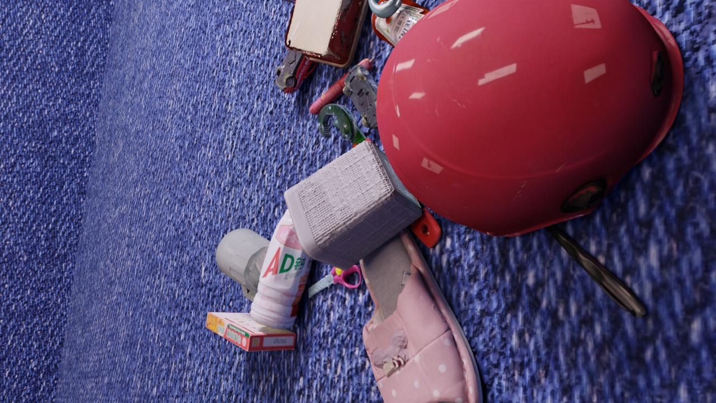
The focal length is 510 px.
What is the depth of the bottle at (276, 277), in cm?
74.0
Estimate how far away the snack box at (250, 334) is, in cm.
78.8
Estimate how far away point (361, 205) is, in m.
0.517
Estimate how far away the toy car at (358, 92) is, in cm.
67.2
